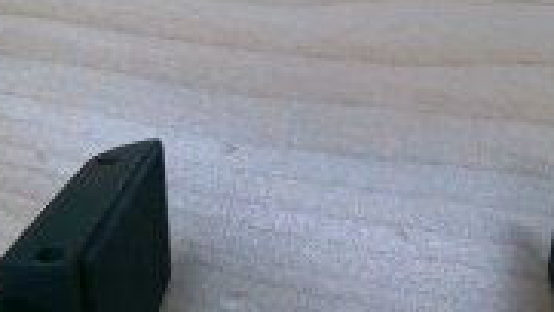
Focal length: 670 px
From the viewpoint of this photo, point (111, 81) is 128mm away.
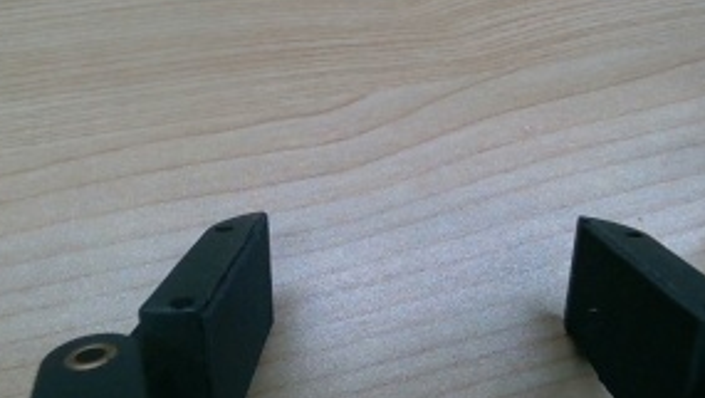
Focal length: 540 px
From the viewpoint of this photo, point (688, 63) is 146mm away.
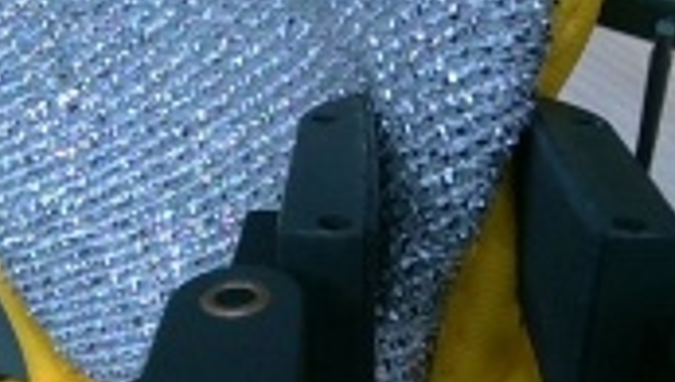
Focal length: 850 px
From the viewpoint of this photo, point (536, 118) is 94mm away.
